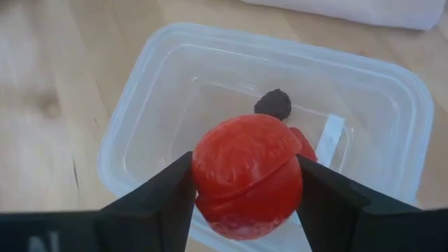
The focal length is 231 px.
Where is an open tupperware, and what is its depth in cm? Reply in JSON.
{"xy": [175, 91], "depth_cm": 18.4}
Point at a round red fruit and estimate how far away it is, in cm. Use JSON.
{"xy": [246, 174], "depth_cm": 7.7}
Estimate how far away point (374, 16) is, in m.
0.17
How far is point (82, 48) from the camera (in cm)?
24.9
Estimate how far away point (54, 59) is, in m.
0.26
